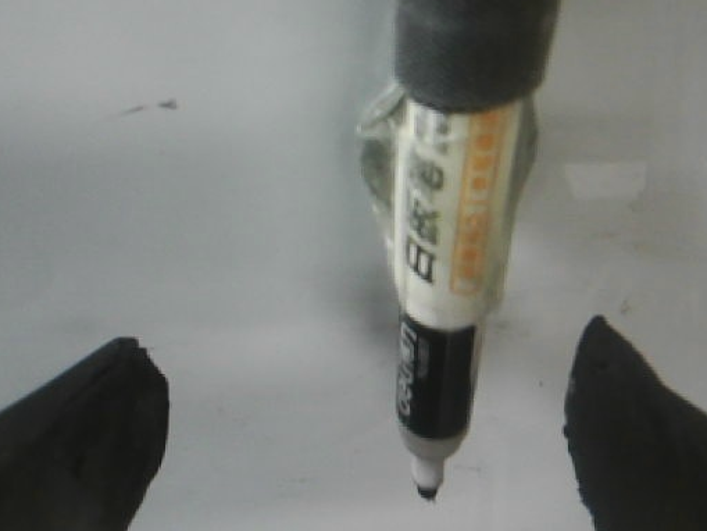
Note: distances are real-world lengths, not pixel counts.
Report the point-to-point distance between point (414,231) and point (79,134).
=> About 6.2 centimeters apart.
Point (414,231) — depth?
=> Point (414,231) sits about 10.4 centimeters away.
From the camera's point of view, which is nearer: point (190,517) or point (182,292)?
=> Closer: point (182,292)
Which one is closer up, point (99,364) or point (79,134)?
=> Point (99,364) sits closer.
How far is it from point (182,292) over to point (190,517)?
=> About 10.0 centimeters apart.
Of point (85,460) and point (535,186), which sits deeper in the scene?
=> Point (535,186) is deeper.
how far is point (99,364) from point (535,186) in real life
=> 8.1 centimeters or so.
